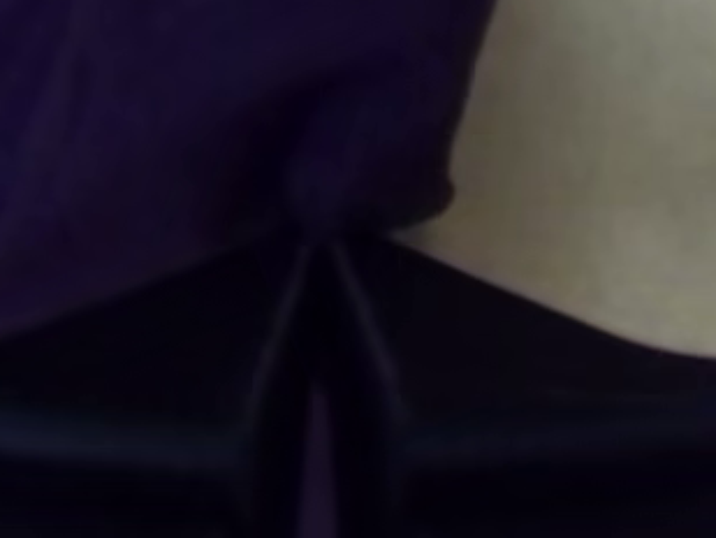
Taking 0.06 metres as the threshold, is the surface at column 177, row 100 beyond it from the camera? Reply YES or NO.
YES
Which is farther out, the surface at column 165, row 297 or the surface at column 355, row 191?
surface at column 355, row 191
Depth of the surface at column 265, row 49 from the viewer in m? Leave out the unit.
0.112
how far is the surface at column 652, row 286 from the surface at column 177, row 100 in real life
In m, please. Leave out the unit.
0.091
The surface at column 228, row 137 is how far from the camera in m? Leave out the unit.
0.117
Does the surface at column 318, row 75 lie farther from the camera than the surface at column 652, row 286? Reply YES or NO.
NO
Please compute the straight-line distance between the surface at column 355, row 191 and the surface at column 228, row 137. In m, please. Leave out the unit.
0.021
